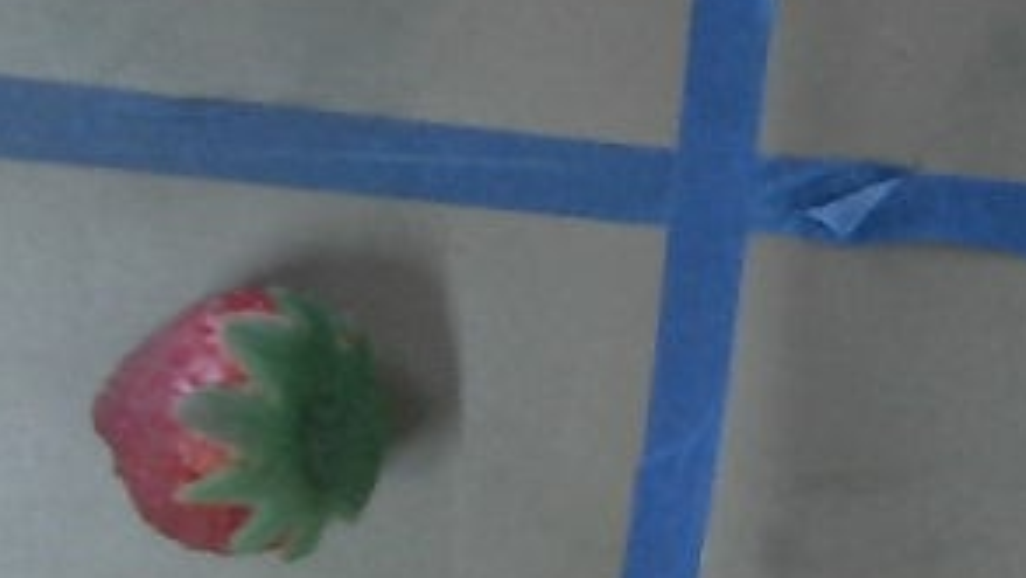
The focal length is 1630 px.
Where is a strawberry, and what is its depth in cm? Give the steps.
Pixel: (239, 425)
Edges: (142, 510), (366, 342)
Size in pixels = sqrt((366 - 142)**2 + (510 - 342)**2) = 280 px
Actual size ~ 3.2 cm
Distance = focal length * actual size / size in pixels = 1630 * 3.2 / 280 = 18.6 cm
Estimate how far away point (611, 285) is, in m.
0.207
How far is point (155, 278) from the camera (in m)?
0.204
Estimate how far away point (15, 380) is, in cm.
20.7
